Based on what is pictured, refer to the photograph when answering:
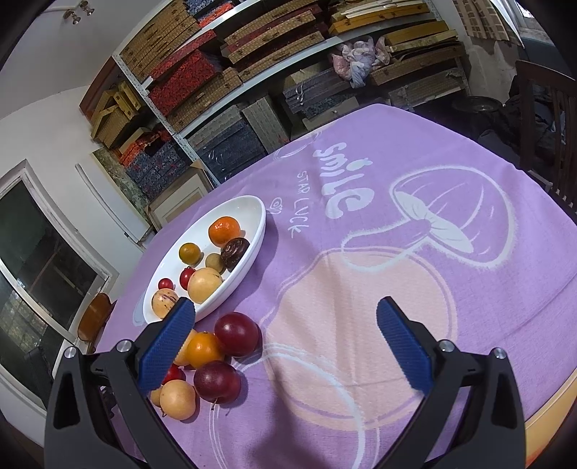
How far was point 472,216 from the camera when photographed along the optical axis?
5.81 inches

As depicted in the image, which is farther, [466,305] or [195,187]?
[195,187]

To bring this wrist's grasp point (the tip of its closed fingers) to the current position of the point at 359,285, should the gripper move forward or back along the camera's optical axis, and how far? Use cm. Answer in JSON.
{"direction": "forward", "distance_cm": 4.4}

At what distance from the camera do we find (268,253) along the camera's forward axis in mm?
274

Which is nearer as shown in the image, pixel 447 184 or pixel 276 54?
pixel 447 184

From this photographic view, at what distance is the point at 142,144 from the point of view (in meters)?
1.369

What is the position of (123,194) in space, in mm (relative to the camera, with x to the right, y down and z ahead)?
(-1255, -339, 1368)

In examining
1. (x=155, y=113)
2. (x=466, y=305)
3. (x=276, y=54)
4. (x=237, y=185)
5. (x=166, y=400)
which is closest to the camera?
(x=466, y=305)

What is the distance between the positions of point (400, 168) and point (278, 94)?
4.052 feet

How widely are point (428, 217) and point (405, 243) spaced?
0.128 ft

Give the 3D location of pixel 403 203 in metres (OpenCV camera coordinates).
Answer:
(0.126, -0.037, 0.210)

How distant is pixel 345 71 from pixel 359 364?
1267 millimetres

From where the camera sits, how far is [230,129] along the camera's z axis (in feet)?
3.973

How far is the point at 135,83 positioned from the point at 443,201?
1680 millimetres

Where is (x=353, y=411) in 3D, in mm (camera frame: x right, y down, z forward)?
(44, 111, 104)

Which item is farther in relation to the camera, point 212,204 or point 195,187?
point 195,187

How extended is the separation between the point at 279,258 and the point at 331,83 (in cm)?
118.8

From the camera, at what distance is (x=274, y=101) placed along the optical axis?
120.1 centimetres

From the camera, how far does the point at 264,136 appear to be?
1255 mm

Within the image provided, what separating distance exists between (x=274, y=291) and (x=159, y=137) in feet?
5.829

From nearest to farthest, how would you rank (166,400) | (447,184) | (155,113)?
1. (166,400)
2. (447,184)
3. (155,113)

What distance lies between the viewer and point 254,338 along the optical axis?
0.172 meters

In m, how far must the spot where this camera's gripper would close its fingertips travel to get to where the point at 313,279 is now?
0.080

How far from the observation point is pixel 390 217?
208mm

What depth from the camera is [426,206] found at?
18.8cm

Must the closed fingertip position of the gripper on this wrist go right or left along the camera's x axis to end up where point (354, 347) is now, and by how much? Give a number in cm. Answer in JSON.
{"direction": "right", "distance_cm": 4.9}

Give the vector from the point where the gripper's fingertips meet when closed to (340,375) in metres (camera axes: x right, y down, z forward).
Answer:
(0.037, 0.058, 0.000)
